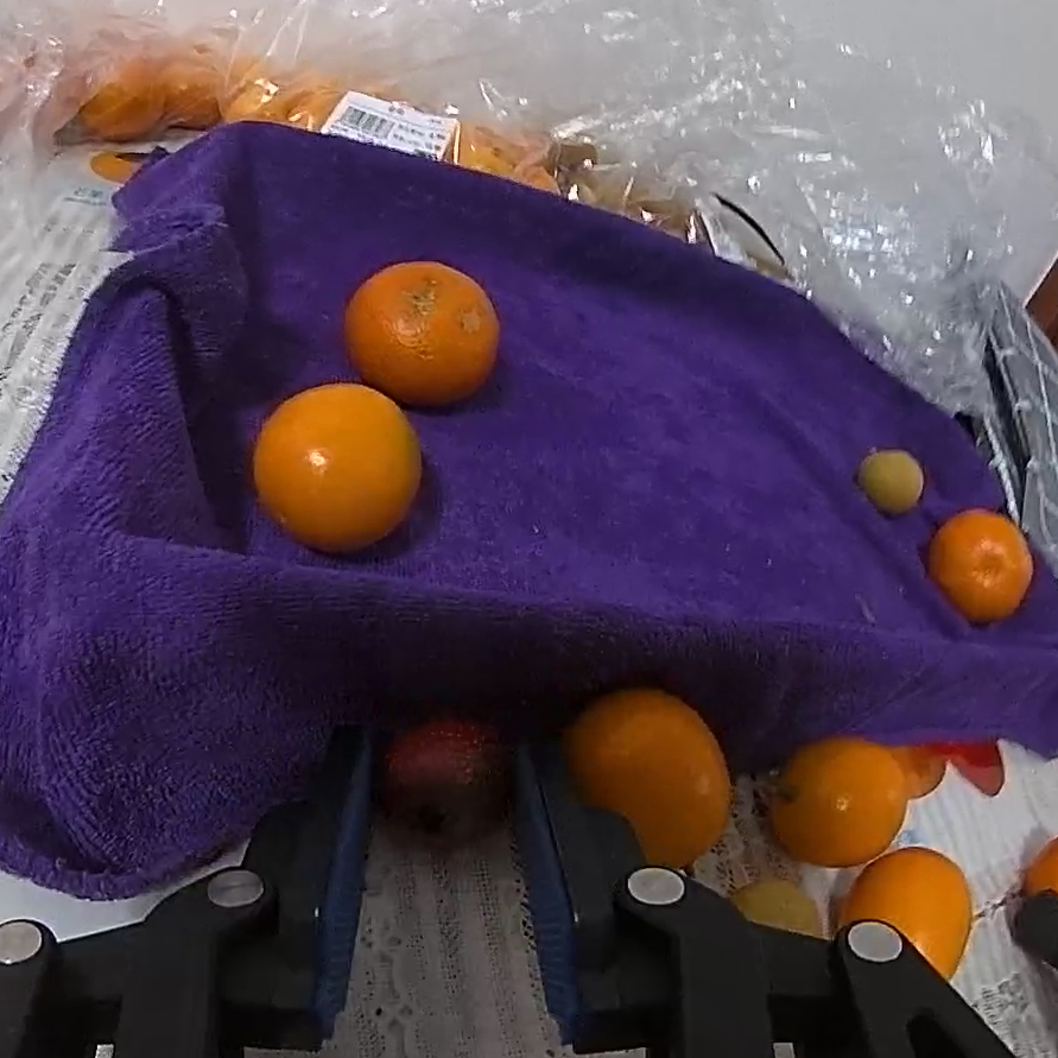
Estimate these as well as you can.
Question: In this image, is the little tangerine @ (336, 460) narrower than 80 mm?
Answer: Yes.

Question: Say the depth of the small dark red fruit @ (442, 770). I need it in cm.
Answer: Approximately 11.2 cm.

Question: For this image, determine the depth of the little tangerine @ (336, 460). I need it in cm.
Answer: Approximately 13.6 cm.

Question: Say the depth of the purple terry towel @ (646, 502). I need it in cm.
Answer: Approximately 20.2 cm.

